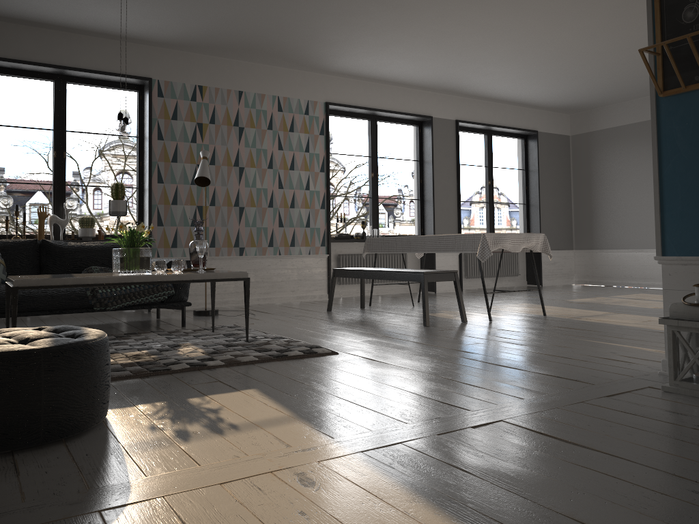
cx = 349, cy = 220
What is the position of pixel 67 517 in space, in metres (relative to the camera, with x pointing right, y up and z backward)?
(-0.69, -0.73, -1.48)

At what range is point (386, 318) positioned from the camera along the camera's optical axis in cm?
572

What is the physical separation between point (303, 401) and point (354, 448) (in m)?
0.67

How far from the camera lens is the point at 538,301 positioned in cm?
720

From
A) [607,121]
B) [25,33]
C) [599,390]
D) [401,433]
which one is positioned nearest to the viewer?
[401,433]

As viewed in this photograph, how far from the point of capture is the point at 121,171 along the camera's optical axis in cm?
3630

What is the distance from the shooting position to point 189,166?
7035 millimetres

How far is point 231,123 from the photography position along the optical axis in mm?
7333

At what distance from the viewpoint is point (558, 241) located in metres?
10.4

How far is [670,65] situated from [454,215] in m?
6.18

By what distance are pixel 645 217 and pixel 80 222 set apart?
8118 mm

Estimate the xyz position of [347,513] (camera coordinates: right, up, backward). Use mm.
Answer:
(-6, -721, -1486)

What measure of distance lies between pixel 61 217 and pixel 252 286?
2273 mm

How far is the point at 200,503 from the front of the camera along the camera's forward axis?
1557 mm

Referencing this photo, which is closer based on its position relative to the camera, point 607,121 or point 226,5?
point 226,5

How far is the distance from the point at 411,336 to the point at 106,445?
2796 millimetres

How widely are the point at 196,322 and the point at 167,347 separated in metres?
1.62

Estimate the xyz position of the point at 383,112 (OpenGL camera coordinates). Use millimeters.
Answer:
(486, 1530, -8514)

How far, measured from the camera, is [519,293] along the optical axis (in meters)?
8.54

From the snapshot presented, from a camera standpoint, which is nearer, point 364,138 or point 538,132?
point 538,132

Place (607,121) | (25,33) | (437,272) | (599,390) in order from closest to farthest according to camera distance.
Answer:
(599,390) → (437,272) → (25,33) → (607,121)

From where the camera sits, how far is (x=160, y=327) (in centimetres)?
522

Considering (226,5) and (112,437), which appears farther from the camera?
(226,5)
